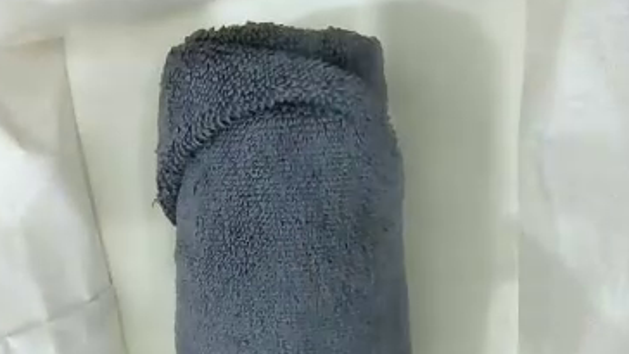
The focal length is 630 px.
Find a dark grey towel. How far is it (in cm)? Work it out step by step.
Location: (285, 344)
Edges: (174, 314), (406, 305)
Size in the image = √((406 - 174)² + (314 - 305)²) = 232 px
True size ≈ 7.4 cm
Distance = focal length · true size / size in the image = 630 · 7.4 / 232 = 20.1 cm
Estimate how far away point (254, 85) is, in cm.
16.7
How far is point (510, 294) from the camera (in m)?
0.232
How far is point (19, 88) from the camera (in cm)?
22.9
